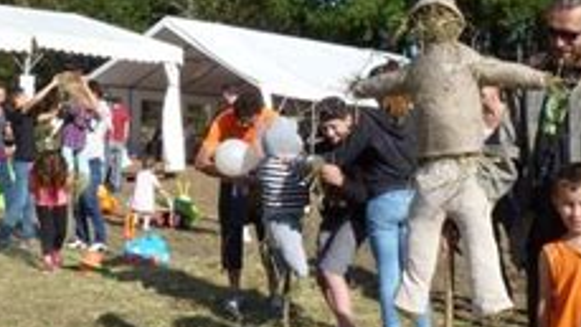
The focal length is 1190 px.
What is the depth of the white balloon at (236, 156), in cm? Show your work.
Opposite edges: (213, 158), (259, 158)
Real size ≈ 28.6 cm
Size in pixels = 259 - 213 = 46 px
Distance from the camera = focal length × real size / size in pixels = 1190 × 28.6 / 46 = 739.9 cm
